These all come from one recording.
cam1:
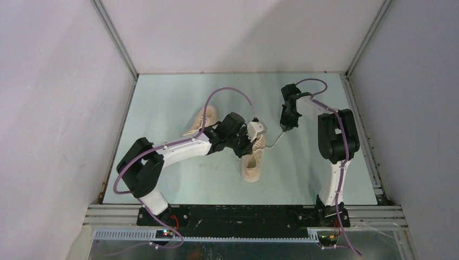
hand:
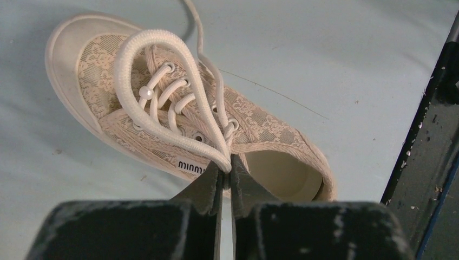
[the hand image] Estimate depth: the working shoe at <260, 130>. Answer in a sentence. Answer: Looking through the camera, the working shoe at <260, 130> is about 16.1 centimeters away.
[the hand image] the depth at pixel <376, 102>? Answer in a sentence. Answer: Pixel <376, 102> sits 24.7 centimeters from the camera.
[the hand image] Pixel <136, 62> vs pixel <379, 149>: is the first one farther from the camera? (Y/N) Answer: N
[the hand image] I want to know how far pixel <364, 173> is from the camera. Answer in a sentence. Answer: Pixel <364, 173> lies at roughly 25.0 centimeters from the camera.
